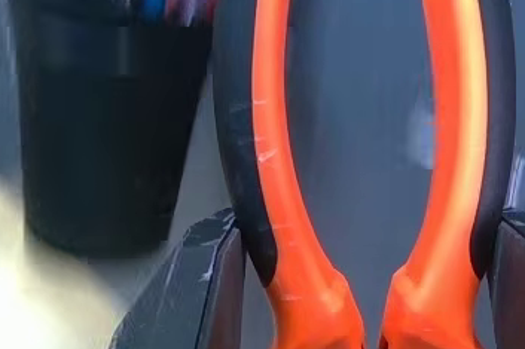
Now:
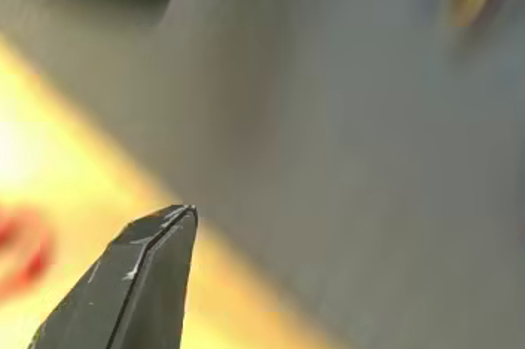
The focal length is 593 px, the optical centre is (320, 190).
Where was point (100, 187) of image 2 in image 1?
out of view
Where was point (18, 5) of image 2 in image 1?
hidden
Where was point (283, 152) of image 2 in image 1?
hidden
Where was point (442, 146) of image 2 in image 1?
out of view
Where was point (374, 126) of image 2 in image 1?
hidden
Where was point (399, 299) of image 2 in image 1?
out of view
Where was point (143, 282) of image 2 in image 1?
on the gripper
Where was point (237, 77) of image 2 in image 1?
hidden
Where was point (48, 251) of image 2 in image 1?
out of view
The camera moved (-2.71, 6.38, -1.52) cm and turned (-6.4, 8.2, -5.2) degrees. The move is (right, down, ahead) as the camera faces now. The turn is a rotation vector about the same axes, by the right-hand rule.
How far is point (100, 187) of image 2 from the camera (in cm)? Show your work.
Match in image 1: out of view, so can't triangulate
Depth ≈ 47.8 cm
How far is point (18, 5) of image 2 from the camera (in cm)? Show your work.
Match in image 1: hidden, so can't triangulate
Depth ≈ 45.9 cm
